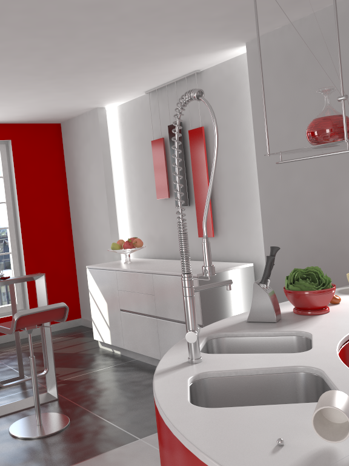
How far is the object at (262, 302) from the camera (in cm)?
239.3
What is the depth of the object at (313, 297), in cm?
246.7
